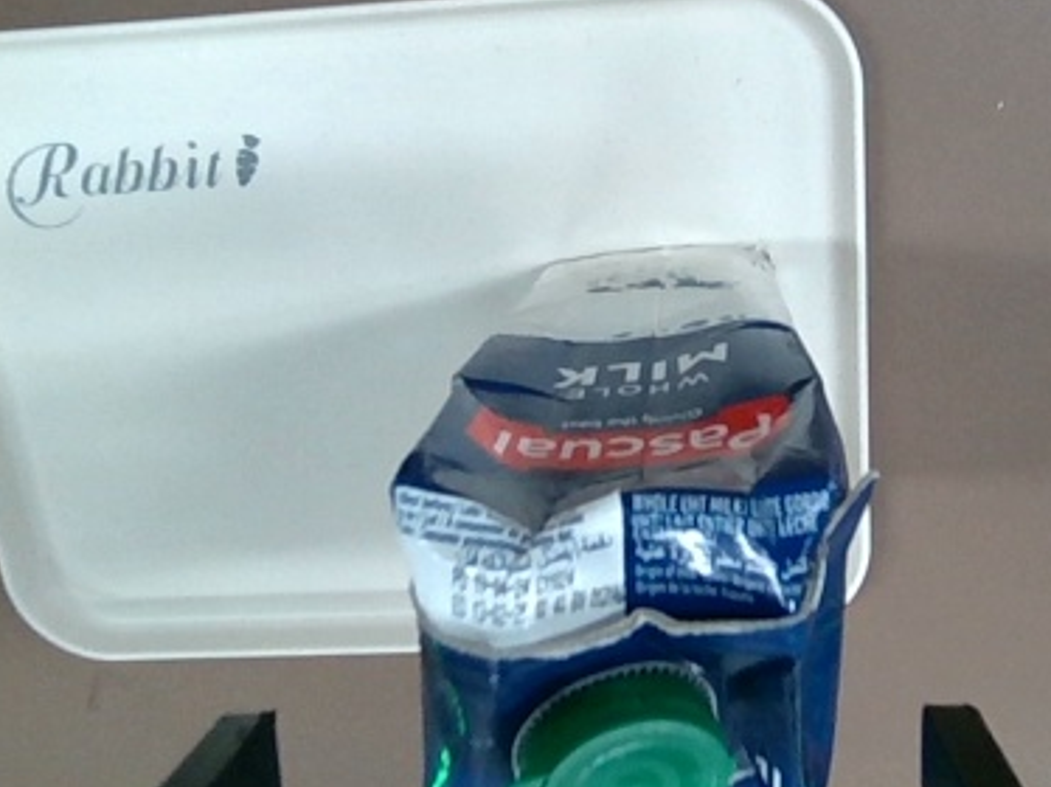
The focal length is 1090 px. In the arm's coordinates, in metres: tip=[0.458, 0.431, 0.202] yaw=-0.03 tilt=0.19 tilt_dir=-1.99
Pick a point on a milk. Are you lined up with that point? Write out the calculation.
Milk: at (625, 493)
Going straight down, the gripper lands at: (611, 674)
Offset right in the picture: about 0.001 m
Offset up in the picture: about 0.025 m
Picture right, in the arm's axes = (cos(yaw), sin(yaw)) = (cos(-0.03), sin(-0.03)) = (1.000, -0.030)
Picture up, in the arm's axes = (-sin(yaw), cos(yaw)) = (0.030, 1.000)
Move = offset right * picture right + offset up * picture up = 0.001 * (1.000, -0.030) + 0.025 * (0.030, 1.000) = (0.002, 0.025) m
New position = tip + move = (0.458, 0.431) + (0.002, 0.025) = (0.460, 0.456) m
Length of the move = sqrt(0.002^2 + 0.025^2) = 0.025 m
Lined up (within 0.02 m)? 0.025 >= 0.02, so no
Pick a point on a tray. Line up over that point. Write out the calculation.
Tray: at (245, 355)
Going straight down, the gripper lands at: (611, 674)
Offset right in the picture: about -0.142 m
Offset up in the picture: about -0.005 m, ignoring height (the point only appears above the landing spot because of the viewpoint)
Picture right, in the arm's axes = (cos(yaw), sin(yaw)) = (cos(-0.03), sin(-0.03)) = (1.000, -0.030)
Picture up, in the arm's axes = (-sin(yaw), cos(yaw)) = (0.030, 1.000)
Move = offset right * picture right + offset up * picture up = -0.142 * (1.000, -0.030) + (-0.005) * (0.030, 1.000) = (-0.142, -0.001) m
New position = tip + move = (0.458, 0.431) + (-0.142, -0.001) = (0.316, 0.430) m
Length of the move = sqrt((-0.142)^2 + (-0.001)^2) = 0.142 m
Lined up before moving (within 0.02 m)? 0.142 >= 0.02, so no
